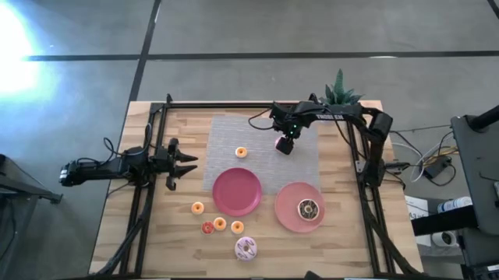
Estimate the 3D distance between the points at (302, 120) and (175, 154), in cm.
46.4
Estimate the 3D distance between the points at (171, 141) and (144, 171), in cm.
14.0
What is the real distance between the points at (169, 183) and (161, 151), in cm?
11.1
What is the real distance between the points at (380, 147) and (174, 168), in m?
0.678
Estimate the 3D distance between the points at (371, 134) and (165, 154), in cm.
63.8
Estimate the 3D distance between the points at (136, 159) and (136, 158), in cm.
0.3
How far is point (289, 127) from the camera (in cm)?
95.6
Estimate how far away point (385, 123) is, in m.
0.708
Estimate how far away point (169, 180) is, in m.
0.823
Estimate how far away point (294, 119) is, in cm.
86.3
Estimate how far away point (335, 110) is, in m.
0.766
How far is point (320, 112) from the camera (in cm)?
79.5
